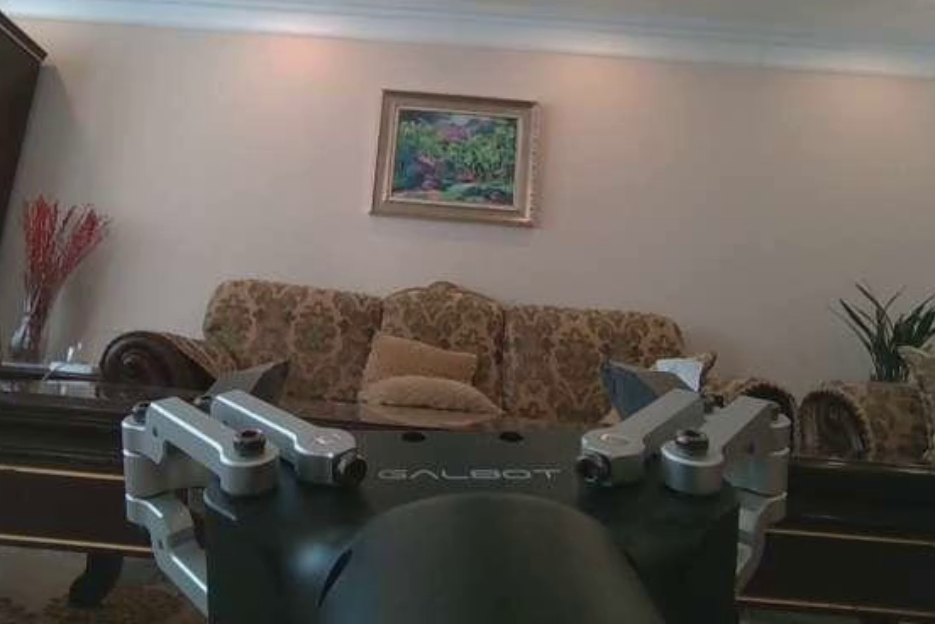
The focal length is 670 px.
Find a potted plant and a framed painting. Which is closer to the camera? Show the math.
Potted plant: at (883, 334), depth ≈ 287.1 cm
Framed painting: at (458, 158), depth ≈ 330.8 cm
Depths: 287.1 < 330.8
Answer: potted plant
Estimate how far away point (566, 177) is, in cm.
329.5
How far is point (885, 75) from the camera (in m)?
3.434
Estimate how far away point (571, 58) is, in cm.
345.6
